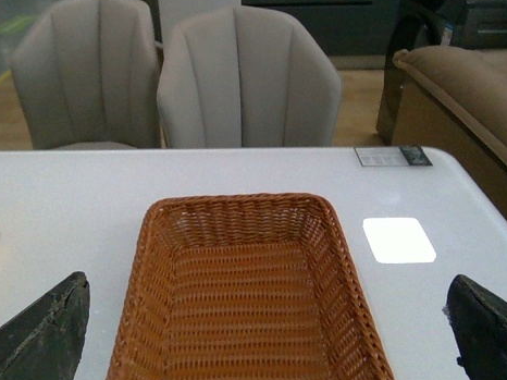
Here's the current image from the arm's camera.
Seen from the wrist camera, the basket at (248, 342) sits off the gripper axis vertically, at 0.309 meters down.
